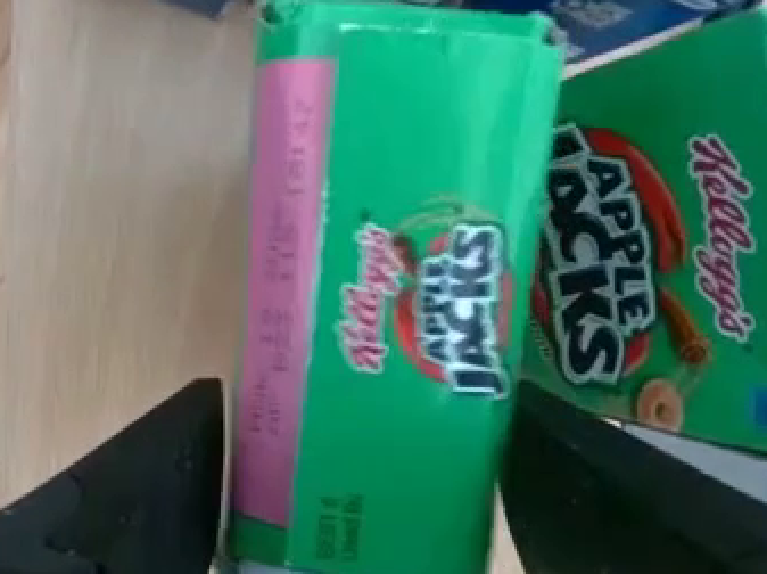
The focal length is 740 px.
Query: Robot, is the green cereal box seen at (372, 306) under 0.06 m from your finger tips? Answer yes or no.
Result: Yes
